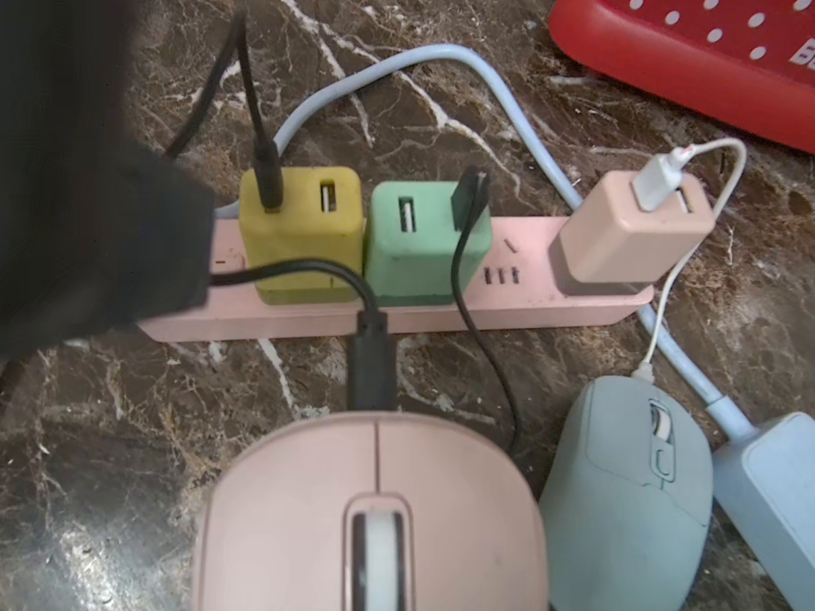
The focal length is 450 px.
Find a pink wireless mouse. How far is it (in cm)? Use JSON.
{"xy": [369, 578], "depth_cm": 6.6}
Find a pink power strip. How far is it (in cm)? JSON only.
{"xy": [512, 295], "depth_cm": 19.8}
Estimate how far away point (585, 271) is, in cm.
18.2
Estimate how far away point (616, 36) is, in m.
0.254
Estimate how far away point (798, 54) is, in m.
0.235
